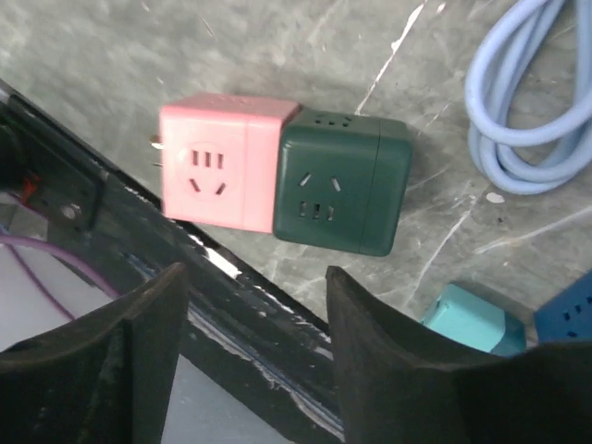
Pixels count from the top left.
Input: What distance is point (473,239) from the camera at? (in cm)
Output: Point (473,239) appears at a camera distance of 22.5 centimetres.
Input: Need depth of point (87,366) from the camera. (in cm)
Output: Seen from the camera, point (87,366) lies at a depth of 6.7 centimetres.
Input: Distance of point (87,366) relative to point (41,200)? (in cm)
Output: The actual distance between point (41,200) and point (87,366) is close to 33.7 centimetres.
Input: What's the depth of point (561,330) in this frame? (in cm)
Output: Along the camera's viewing axis, point (561,330) is 19.5 centimetres out.
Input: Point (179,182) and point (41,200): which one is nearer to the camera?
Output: Weighing point (179,182) against point (41,200) for camera distance, the nearer is point (179,182).
